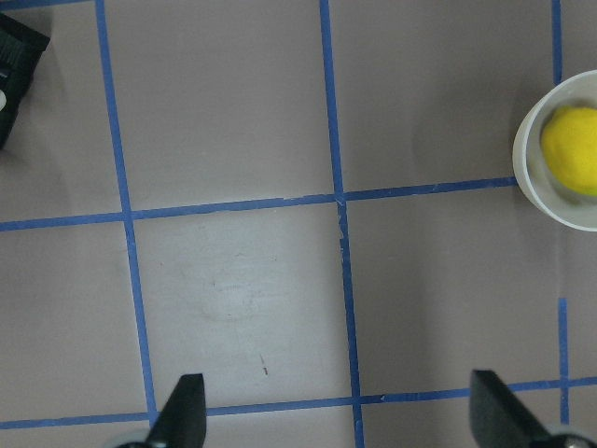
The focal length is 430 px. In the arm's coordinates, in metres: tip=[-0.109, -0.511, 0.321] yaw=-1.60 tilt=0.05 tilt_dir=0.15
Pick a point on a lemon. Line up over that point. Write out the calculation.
Lemon: pixel (569, 137)
Where the gripper would land: (317, 257)
Gap right in the image ~ 0.250 m
Gap up in the image ~ 0.121 m
Image right, in the arm's axes = (cos(yaw), sin(yaw)) = (cos(-1.60), sin(-1.60)) = (-0.029, -1.000)
Image up, in the arm's axes = (-sin(yaw), cos(yaw)) = (1.000, -0.029)
Move = gap right * image right + gap up * image up = 0.250 * (-0.029, -1.000) + 0.121 * (1.000, -0.029) = (0.114, -0.254) m
Target = tip + move = (-0.109, -0.511) + (0.114, -0.254) = (0.005, -0.765) m
Distance to move = sqrt(0.114**2 + (-0.254)**2) = 0.278 m
Already lined up (within 0.02 m)? 0.278 >= 0.02, so no
